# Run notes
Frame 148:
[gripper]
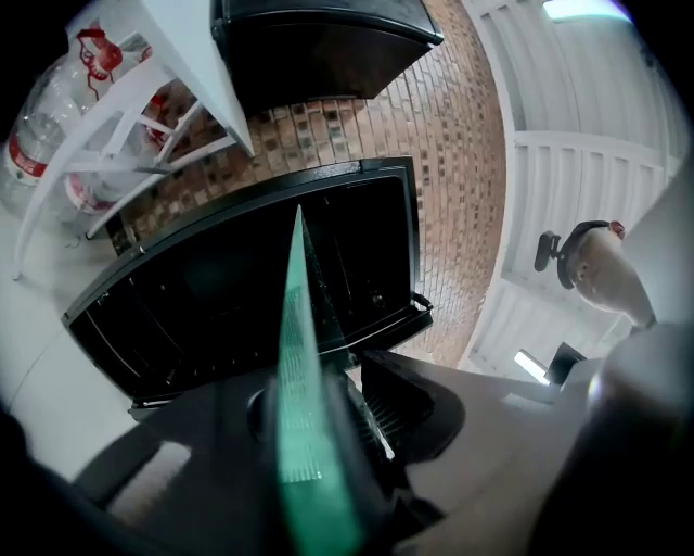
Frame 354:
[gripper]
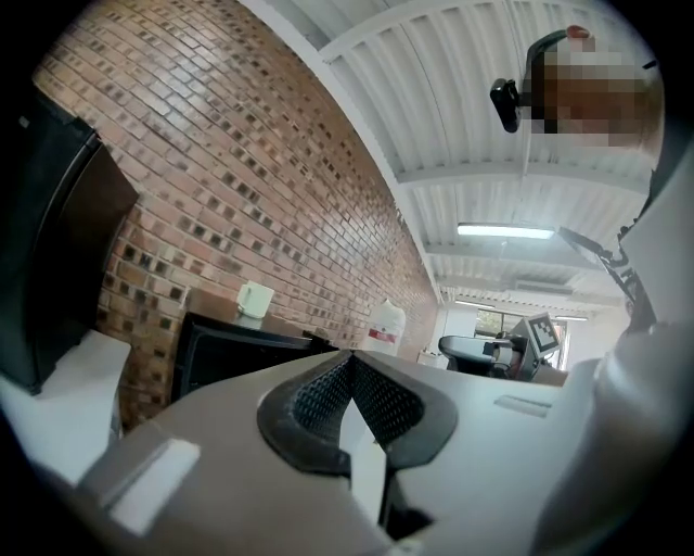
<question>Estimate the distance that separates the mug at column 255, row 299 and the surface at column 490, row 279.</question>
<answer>It's about 4.510 m.</answer>
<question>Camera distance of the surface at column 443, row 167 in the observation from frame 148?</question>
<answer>It's roughly 0.699 m from the lens.</answer>
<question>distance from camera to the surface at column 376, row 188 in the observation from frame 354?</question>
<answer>Looks like 1.343 m.</answer>
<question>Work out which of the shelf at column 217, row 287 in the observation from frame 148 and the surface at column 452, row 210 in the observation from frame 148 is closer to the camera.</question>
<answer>The shelf at column 217, row 287 in the observation from frame 148 is nearer.</answer>
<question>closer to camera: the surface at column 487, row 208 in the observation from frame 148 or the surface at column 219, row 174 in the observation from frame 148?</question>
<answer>The closer one is the surface at column 219, row 174 in the observation from frame 148.</answer>
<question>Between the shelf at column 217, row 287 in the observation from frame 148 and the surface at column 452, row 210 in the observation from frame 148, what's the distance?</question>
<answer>Estimated: 1.212 m.</answer>
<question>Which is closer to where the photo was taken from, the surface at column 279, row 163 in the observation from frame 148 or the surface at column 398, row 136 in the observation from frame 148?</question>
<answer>The surface at column 279, row 163 in the observation from frame 148.</answer>
